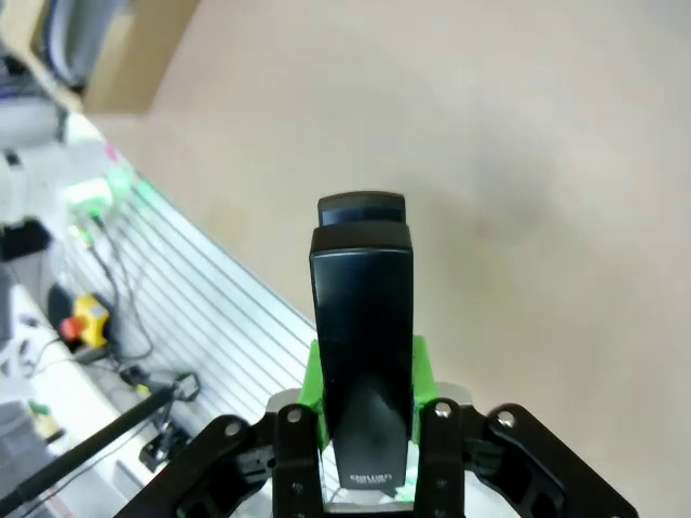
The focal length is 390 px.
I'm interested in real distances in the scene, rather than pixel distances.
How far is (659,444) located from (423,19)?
0.40 metres

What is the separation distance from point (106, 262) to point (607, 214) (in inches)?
29.72

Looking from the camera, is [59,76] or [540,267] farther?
[59,76]

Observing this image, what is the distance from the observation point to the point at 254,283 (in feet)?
1.75

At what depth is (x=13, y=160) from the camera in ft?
1.40

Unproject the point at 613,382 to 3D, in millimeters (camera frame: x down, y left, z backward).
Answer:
(91, -210, -249)

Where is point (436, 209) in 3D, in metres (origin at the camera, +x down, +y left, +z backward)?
(-0.040, -0.064, -0.272)

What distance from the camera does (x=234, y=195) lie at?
1.094 feet

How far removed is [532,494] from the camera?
84mm

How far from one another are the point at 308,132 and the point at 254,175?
62mm

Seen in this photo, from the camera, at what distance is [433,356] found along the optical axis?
0.30 metres

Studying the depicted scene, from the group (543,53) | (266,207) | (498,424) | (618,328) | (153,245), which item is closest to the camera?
(498,424)

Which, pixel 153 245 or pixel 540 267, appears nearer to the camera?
pixel 540 267

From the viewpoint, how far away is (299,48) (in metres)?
0.28

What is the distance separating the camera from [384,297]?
0.344 ft

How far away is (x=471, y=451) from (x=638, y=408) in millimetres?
258

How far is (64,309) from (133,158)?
25.21 inches

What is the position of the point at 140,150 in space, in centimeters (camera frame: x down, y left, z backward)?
(-12.3, 21.8, -36.6)

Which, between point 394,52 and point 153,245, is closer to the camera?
point 394,52

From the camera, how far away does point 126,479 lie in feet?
2.20

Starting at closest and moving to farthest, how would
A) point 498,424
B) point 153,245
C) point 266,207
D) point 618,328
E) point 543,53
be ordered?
point 498,424 → point 543,53 → point 618,328 → point 266,207 → point 153,245

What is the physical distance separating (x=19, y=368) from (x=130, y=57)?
2.957 ft

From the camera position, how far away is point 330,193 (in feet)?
0.98
